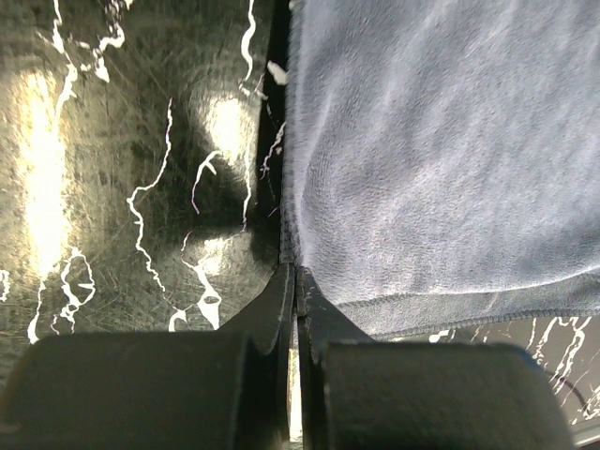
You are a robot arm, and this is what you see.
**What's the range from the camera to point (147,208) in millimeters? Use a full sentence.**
The camera's distance to point (147,208) comes out to 146 millimetres.

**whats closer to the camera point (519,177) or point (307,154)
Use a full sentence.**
For point (519,177) versus point (307,154), closer to the camera is point (307,154).

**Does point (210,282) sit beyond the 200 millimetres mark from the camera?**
no

